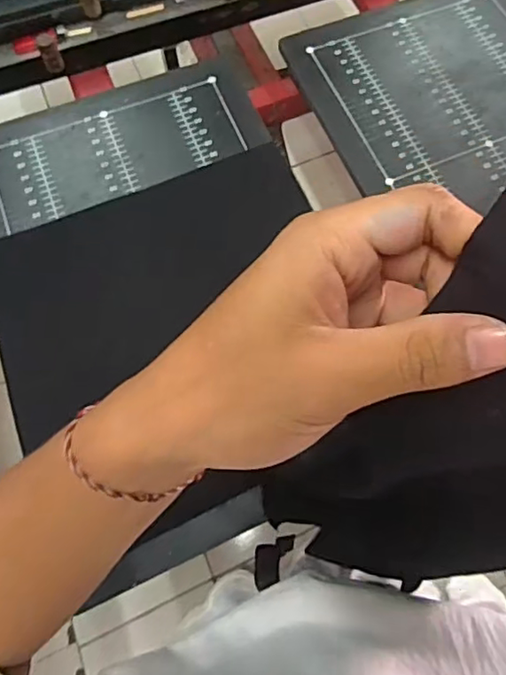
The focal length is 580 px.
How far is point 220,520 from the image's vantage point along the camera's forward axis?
63.1 cm

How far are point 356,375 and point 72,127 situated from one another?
717 millimetres

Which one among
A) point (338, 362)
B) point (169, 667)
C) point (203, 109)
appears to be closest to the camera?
point (338, 362)

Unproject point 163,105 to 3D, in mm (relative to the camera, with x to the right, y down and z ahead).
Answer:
(-124, -327, 773)

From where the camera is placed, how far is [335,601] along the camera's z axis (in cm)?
44.1

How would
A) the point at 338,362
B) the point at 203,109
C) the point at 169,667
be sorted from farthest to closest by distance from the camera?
the point at 203,109
the point at 169,667
the point at 338,362

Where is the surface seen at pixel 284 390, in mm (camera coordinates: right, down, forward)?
(10, 14, 177)

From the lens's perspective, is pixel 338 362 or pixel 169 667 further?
pixel 169 667

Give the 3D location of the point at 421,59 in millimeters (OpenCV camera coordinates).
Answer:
(249, -412, 784)

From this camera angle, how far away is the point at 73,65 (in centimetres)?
79.3

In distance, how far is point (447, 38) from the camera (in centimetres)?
79.5

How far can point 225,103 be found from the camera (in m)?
0.771

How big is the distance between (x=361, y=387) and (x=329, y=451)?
0.464 meters

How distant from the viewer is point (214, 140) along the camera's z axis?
75.6 cm

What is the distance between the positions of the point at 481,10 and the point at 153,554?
865mm

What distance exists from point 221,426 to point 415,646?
0.969 feet

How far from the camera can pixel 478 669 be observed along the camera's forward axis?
37.4cm

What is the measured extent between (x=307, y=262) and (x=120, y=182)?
62.0 cm

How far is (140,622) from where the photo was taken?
1303 mm

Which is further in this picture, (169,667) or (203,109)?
(203,109)

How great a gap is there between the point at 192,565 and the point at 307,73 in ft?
3.339

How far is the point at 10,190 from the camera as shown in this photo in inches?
29.03
